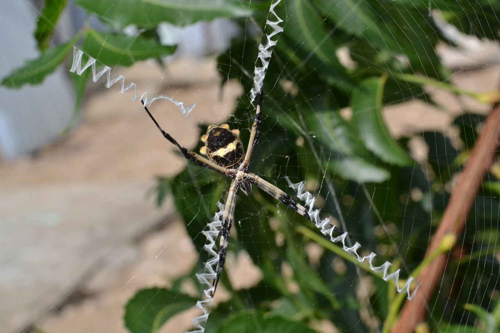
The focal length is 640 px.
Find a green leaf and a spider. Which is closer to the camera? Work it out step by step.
Green leaf: pixel (122, 48), depth ≈ 13.3 cm
Spider: pixel (235, 170), depth ≈ 16.0 cm
Comparison: 13.3 < 16.0
Closer to the camera: green leaf
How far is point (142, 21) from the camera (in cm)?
12.8
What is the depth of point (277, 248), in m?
0.159
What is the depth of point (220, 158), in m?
0.156
